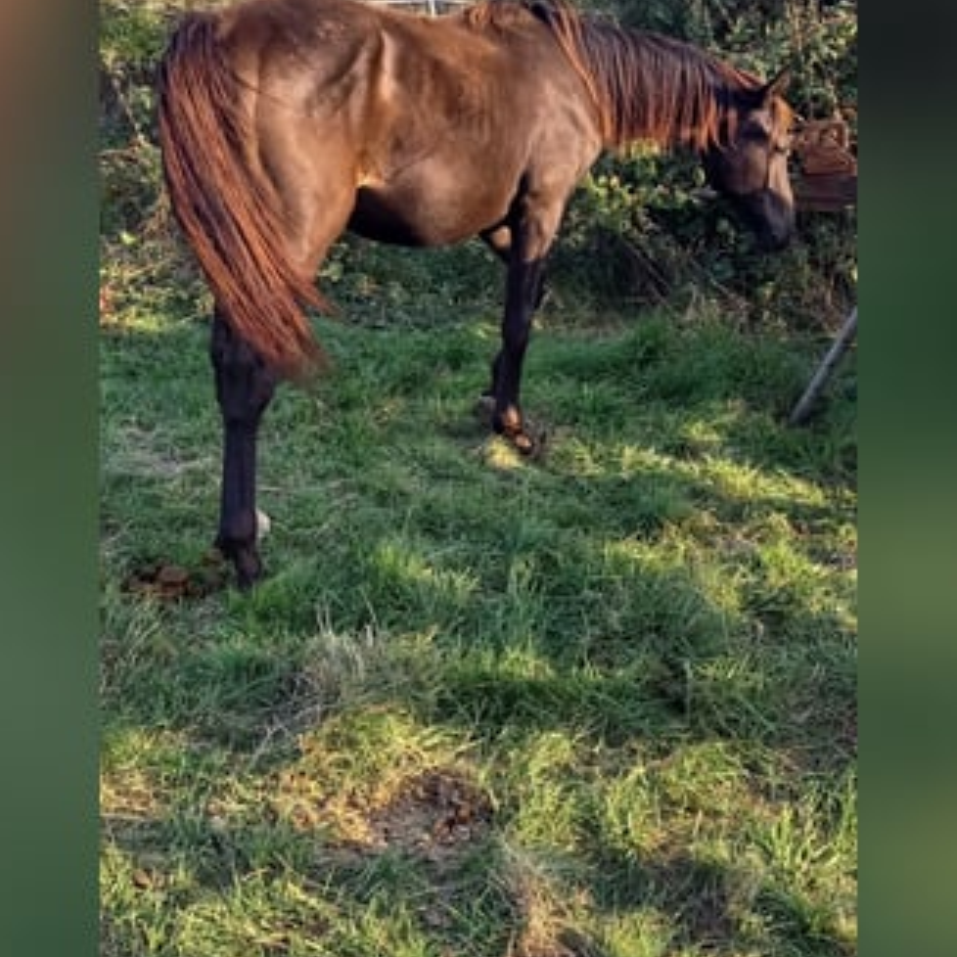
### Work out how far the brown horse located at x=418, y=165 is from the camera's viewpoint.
476 cm

